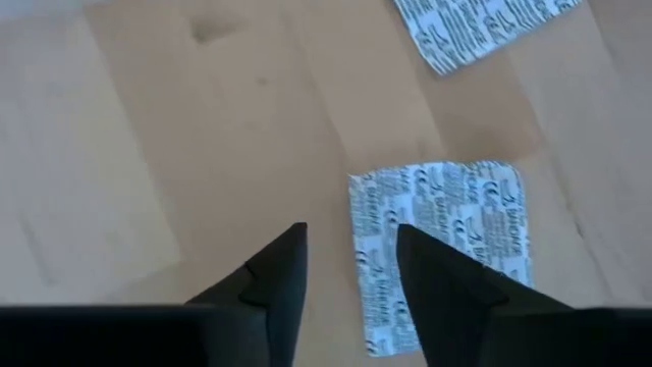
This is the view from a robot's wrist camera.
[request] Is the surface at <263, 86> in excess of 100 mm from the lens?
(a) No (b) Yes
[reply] b
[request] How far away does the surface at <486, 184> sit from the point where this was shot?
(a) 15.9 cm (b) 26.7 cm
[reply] a
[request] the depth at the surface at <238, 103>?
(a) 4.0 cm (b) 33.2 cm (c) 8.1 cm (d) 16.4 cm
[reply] d
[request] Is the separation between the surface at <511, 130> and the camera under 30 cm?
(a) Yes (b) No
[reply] a
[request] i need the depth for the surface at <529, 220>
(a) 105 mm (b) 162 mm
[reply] b
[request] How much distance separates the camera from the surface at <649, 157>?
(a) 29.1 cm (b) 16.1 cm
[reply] b
